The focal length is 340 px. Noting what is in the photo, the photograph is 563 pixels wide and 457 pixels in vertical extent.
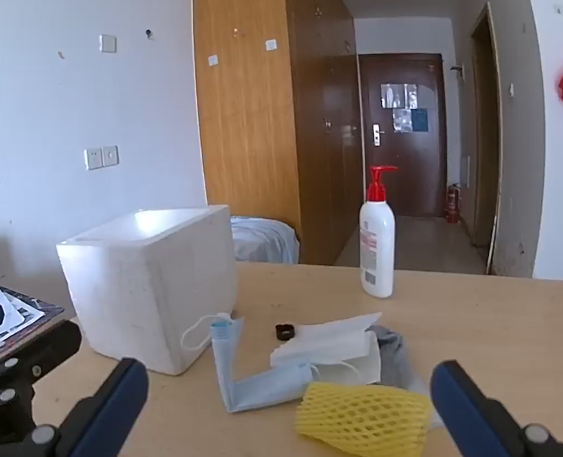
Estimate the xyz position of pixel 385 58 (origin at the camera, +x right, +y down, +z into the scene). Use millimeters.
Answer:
(1231, -2104, 3607)

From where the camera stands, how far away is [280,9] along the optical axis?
1563 mm

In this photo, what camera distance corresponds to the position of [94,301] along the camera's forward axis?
0.362 m

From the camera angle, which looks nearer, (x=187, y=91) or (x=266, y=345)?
(x=266, y=345)

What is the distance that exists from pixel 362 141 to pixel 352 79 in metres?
0.837

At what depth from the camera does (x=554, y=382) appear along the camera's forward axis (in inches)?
9.98

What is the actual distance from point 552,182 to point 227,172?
1.745 metres

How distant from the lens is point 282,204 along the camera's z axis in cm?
187.2

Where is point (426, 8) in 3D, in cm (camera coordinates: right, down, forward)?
(161.5, -258.1, 301.4)

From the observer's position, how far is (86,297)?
0.367 metres

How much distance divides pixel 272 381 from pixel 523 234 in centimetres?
181.6

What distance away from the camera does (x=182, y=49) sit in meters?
1.691

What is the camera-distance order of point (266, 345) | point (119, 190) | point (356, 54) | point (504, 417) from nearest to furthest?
point (504, 417), point (266, 345), point (119, 190), point (356, 54)

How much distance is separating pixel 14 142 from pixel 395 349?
125.7 centimetres

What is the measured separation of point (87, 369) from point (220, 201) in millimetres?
1685

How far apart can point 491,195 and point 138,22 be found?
2925 mm

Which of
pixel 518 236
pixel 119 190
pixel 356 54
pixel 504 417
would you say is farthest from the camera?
pixel 356 54

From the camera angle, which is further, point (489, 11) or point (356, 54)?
point (356, 54)

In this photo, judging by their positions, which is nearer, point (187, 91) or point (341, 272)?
point (341, 272)

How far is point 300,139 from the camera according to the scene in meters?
1.821

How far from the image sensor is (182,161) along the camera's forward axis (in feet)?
5.863

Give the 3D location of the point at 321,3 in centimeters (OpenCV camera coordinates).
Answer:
(29.9, -178.9, 221.6)

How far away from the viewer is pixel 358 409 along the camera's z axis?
0.234 meters
